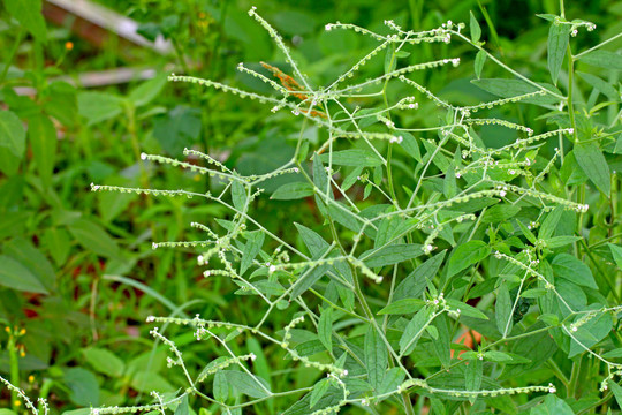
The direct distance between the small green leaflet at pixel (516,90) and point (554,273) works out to 5 inches.
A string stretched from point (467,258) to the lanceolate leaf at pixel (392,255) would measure 2 inches.
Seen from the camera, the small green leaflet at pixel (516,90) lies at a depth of 28 inches.
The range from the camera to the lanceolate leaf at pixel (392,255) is 25 inches.
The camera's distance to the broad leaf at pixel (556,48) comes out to 27 inches.
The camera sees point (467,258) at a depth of 26 inches.
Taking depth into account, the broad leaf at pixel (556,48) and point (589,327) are 7 inches apart.
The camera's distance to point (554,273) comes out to 27 inches.
